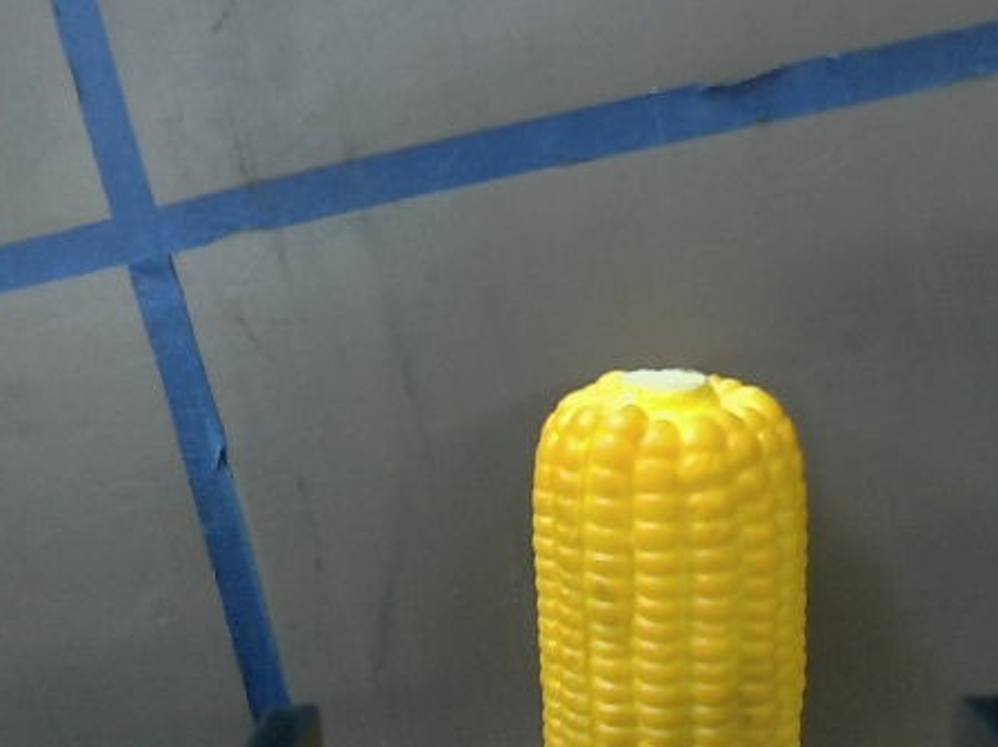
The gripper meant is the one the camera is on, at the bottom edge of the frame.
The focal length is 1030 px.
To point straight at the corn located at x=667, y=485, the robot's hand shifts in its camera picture up.
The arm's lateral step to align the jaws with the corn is 0.7 cm to the right.
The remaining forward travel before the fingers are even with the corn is 1.0 cm.
